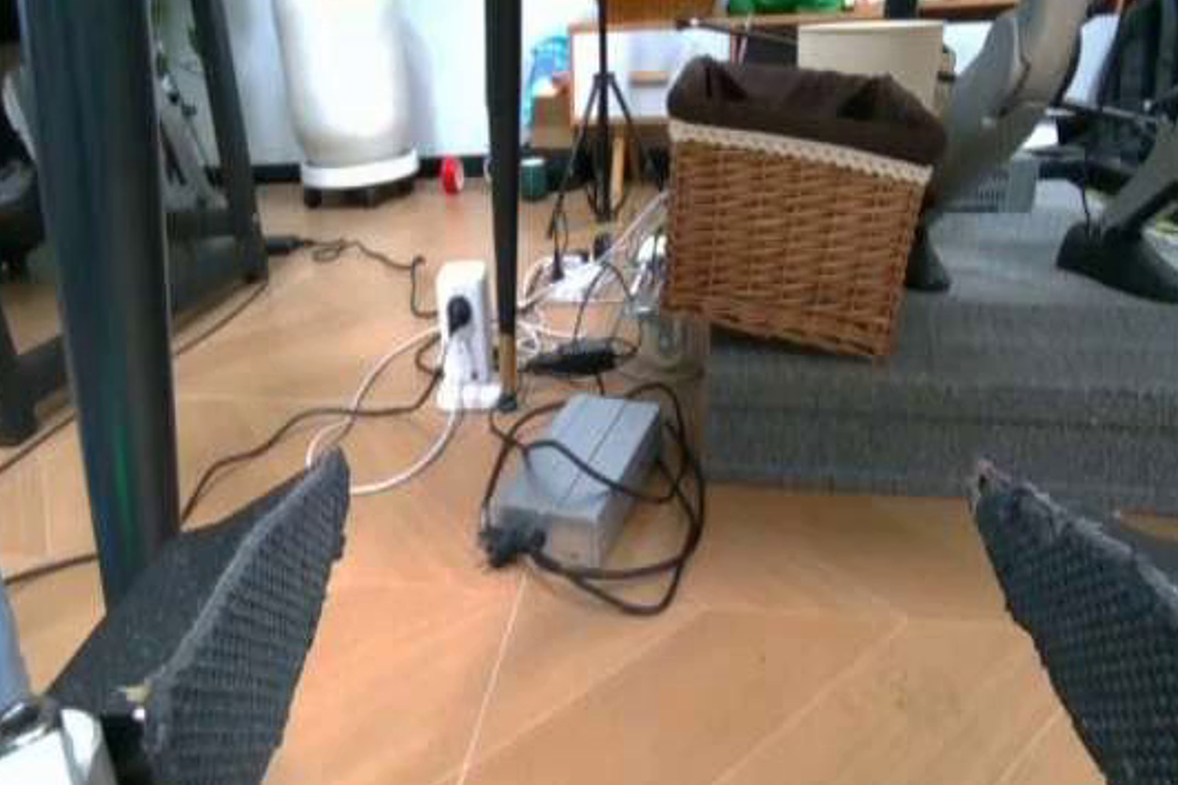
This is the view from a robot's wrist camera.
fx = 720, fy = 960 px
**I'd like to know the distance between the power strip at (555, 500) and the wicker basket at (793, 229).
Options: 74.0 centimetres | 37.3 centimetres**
37.3 centimetres

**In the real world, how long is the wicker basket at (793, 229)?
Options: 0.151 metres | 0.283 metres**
0.283 metres

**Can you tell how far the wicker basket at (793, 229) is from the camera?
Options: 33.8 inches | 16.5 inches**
33.8 inches

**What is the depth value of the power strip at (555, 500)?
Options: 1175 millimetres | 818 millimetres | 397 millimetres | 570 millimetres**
818 millimetres

